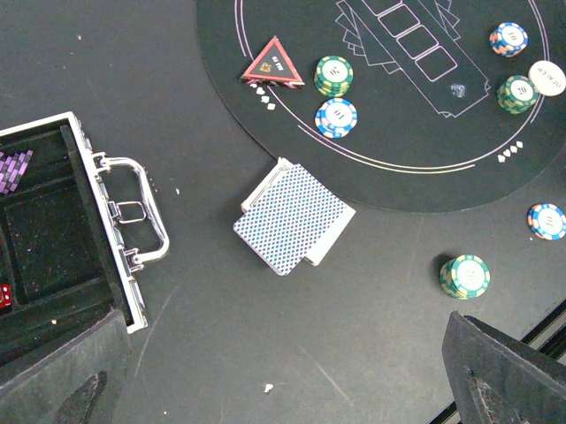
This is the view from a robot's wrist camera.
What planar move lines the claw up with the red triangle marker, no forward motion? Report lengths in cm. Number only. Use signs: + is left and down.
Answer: [+1.8, -5.3]
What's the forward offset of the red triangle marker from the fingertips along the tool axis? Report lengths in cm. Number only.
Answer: 33.2
